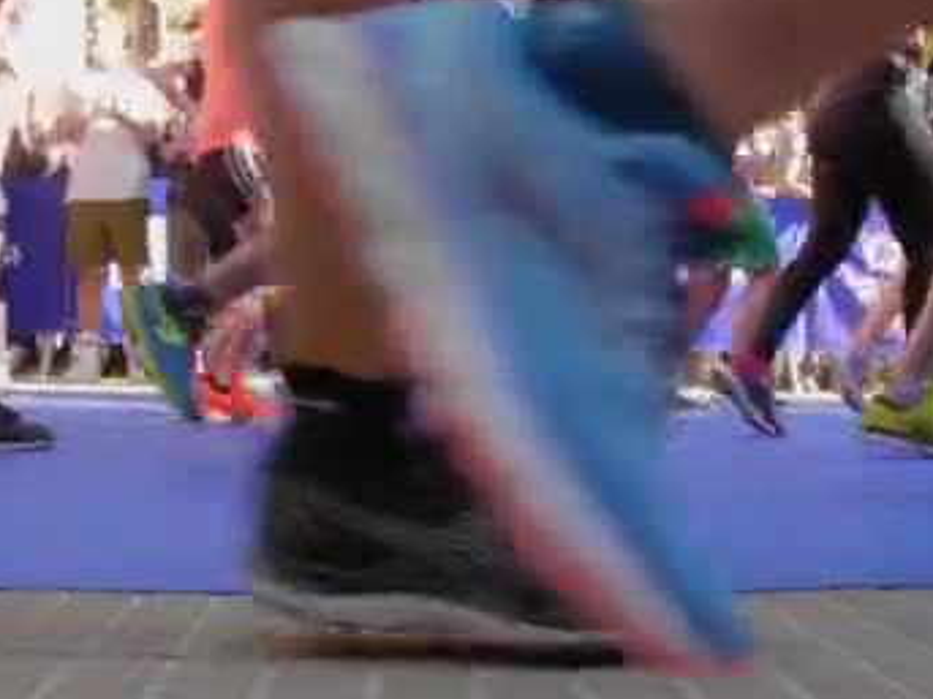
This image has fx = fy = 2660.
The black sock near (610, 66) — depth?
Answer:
1.19 m
